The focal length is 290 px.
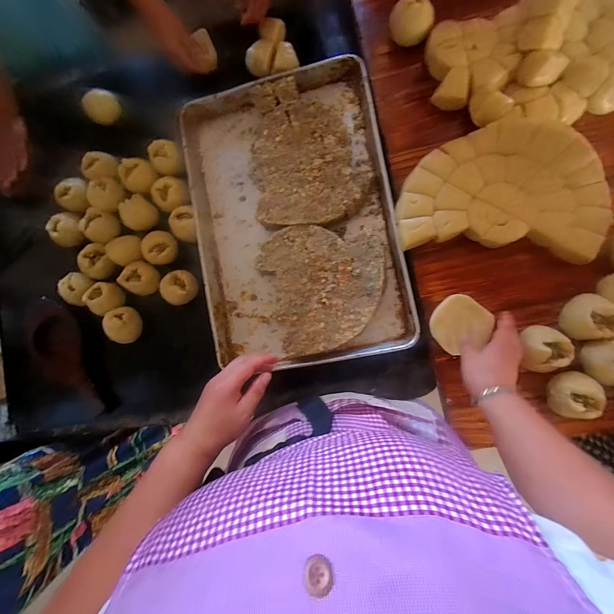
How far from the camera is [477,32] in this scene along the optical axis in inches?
21.02

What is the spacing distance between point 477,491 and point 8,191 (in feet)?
3.482

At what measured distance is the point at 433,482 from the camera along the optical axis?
0.626ft

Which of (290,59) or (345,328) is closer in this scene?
(345,328)

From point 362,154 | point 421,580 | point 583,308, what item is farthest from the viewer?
point 362,154

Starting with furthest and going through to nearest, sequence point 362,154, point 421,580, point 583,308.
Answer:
1. point 362,154
2. point 583,308
3. point 421,580

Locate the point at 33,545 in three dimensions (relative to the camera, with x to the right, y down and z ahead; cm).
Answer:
(-53.6, 46.6, 56.3)

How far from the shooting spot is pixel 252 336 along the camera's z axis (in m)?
0.631

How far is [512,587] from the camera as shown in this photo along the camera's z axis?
0.140m

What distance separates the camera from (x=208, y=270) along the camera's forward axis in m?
0.615

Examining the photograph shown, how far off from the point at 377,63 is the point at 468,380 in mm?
647

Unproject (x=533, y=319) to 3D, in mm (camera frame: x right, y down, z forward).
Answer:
(410, 23, 521)

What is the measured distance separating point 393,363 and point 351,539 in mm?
481

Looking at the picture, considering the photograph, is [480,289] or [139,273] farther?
[139,273]

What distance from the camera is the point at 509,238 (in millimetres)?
503

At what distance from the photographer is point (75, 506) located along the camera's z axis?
0.650m

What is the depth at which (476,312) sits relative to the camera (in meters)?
0.511

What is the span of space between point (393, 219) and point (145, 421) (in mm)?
715

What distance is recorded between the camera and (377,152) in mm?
567

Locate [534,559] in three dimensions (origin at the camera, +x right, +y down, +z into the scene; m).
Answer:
(0.121, 0.134, 0.153)

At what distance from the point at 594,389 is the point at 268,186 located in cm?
66.0

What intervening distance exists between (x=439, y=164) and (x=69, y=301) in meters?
0.815

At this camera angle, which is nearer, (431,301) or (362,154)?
(431,301)
